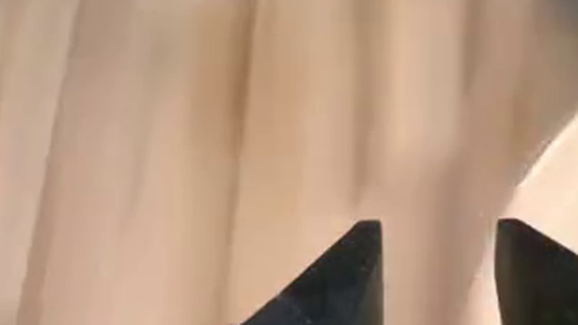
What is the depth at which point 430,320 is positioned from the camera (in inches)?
13.47

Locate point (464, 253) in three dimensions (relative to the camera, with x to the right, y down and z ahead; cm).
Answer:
(10.1, 5.2, 34.5)

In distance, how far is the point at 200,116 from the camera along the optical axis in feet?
1.41

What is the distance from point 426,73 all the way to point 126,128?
211 millimetres

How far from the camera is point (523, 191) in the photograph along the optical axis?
1.106 feet

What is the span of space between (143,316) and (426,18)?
260mm

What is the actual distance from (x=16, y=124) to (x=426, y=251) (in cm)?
31.5

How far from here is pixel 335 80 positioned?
1.319ft

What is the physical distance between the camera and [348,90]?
0.40 m

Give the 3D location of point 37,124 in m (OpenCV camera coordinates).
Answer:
(-0.178, -0.028, 0.476)

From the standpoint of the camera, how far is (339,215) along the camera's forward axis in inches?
14.86

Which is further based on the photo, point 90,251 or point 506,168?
point 90,251

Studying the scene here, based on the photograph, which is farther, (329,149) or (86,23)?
(86,23)

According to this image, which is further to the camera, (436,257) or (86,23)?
(86,23)

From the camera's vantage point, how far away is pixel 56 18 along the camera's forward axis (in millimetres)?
499

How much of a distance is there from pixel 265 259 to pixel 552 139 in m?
0.19

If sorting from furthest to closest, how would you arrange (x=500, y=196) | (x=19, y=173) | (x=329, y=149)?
(x=19, y=173)
(x=329, y=149)
(x=500, y=196)

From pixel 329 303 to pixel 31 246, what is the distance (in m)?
0.41

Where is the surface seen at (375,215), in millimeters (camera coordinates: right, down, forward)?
(53, 32, 369)

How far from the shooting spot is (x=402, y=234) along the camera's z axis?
0.36 metres

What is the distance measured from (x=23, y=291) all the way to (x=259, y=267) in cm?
16.5

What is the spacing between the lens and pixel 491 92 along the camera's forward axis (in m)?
0.36

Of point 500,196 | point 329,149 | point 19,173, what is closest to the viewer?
point 500,196
